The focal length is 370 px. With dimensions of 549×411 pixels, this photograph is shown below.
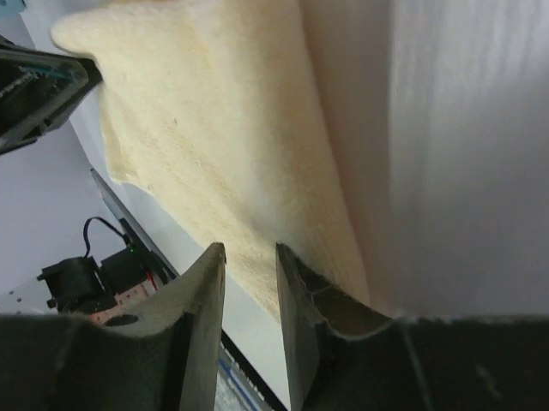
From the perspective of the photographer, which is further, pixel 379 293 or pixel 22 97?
pixel 22 97

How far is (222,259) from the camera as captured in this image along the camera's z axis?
126 mm

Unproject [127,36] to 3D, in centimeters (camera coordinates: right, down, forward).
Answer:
(-6.9, -7.9, 16.9)

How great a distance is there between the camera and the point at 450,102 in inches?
2.75

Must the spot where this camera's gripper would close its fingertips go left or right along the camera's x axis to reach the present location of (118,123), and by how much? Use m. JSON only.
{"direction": "left", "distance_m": 0.096}

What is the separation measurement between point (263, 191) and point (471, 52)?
0.272 ft

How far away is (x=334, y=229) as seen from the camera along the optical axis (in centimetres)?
11.9

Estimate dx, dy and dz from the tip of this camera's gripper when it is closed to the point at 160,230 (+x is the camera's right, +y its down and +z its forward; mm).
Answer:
(-119, 11, 264)

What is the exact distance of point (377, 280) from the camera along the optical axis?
113mm

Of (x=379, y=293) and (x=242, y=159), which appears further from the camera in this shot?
(x=242, y=159)

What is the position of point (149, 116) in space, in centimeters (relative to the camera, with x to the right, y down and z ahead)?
(-6.6, -4.7, 19.2)

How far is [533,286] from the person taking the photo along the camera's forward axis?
73 millimetres

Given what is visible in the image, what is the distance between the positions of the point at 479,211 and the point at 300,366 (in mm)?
48

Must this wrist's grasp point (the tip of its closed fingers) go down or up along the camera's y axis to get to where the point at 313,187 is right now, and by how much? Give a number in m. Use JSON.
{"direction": "up", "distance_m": 0.023}

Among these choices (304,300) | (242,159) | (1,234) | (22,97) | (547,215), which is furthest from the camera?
(1,234)

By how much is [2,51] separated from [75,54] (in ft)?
0.138

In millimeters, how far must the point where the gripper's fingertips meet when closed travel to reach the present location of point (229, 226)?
29

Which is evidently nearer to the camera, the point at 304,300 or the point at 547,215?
the point at 547,215

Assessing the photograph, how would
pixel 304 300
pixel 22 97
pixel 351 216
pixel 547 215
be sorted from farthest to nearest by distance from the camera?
1. pixel 22 97
2. pixel 351 216
3. pixel 304 300
4. pixel 547 215

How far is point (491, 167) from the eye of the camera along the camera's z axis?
6.9 cm

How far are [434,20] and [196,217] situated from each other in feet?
0.521

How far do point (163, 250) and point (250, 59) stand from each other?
38.1cm

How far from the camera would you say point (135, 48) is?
0.553ft

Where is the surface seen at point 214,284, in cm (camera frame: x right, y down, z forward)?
(-1.7, 2.2, 10.4)

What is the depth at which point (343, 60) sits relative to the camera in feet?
0.282

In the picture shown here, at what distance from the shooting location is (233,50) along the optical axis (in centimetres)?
11.1

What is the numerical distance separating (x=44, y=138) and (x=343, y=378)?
0.818 meters
